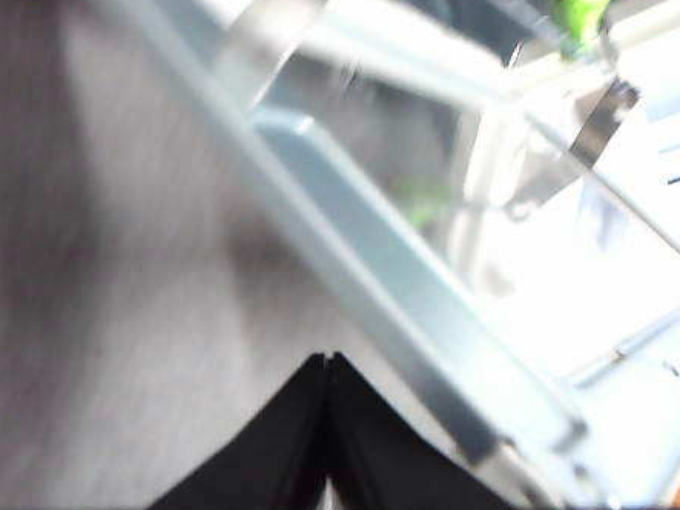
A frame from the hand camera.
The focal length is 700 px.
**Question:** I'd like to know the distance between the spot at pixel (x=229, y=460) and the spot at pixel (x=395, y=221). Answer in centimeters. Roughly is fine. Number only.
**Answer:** 6

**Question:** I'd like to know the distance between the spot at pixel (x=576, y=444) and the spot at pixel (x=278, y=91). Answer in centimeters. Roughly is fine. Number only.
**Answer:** 8

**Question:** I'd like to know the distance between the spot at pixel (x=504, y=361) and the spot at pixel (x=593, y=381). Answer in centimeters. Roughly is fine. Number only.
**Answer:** 6

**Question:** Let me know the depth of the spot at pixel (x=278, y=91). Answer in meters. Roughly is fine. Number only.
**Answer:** 0.14

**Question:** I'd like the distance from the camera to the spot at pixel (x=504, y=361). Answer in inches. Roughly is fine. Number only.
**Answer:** 5

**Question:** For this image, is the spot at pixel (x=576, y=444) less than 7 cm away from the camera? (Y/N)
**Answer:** N

